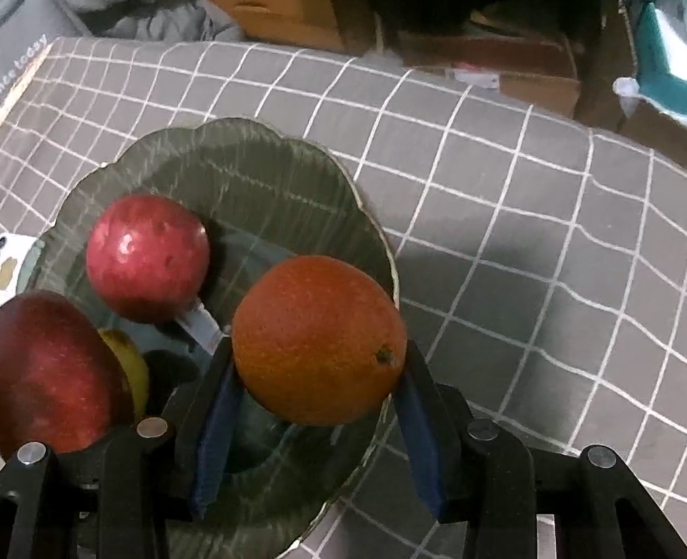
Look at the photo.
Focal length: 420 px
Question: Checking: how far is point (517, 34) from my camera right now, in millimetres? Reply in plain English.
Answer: The distance between the lens and point (517, 34) is 554 millimetres.

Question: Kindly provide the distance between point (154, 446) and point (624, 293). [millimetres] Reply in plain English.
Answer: The real-world distance between point (154, 446) and point (624, 293) is approximately 198 millimetres.

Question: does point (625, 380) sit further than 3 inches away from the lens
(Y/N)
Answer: Y

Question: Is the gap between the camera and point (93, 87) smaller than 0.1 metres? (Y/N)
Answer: N

